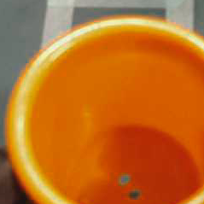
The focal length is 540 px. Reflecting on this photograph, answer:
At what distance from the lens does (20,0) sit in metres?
0.241

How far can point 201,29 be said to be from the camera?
0.740ft

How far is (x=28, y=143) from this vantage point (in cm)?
12.6

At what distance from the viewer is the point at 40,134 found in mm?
136
